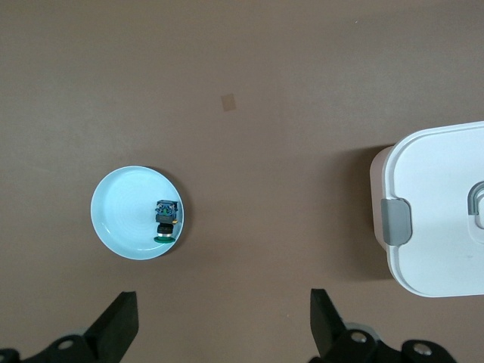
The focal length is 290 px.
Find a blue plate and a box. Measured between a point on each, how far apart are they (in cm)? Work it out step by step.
Blue plate: at (122, 219), depth ≈ 58.4 cm
Box: at (435, 211), depth ≈ 38.9 cm
Difference in the image plane ≈ 50.1 cm
Depth difference = 58.4 − 38.9 = 19.5 cm
Straight-line distance = √(difference in the image plane² + depth difference²) = √(50.1² + 19.5²) = 53.8 cm
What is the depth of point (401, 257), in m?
0.40
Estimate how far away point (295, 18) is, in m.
0.52
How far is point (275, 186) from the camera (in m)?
0.55
